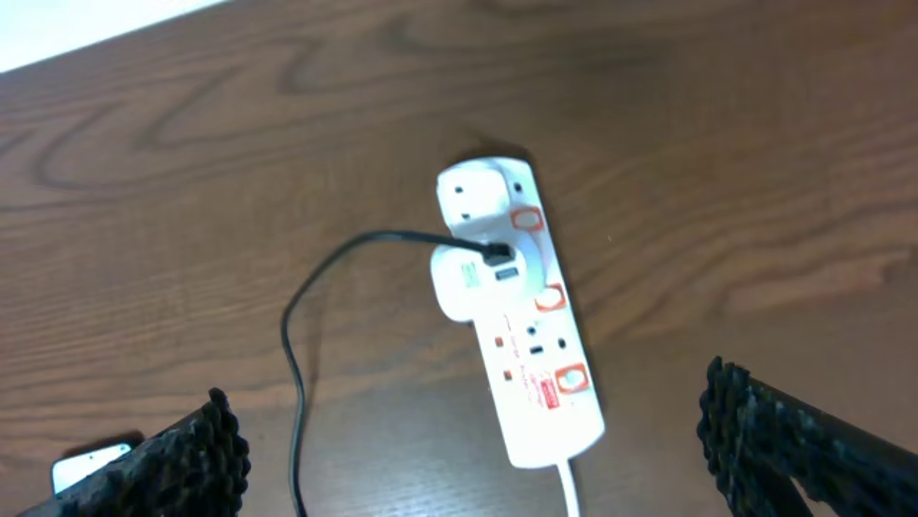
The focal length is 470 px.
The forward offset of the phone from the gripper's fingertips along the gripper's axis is 185 mm.
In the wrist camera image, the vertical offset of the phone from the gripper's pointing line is 228 mm down.
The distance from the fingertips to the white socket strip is 190 mm.
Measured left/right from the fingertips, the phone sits 303 mm left.
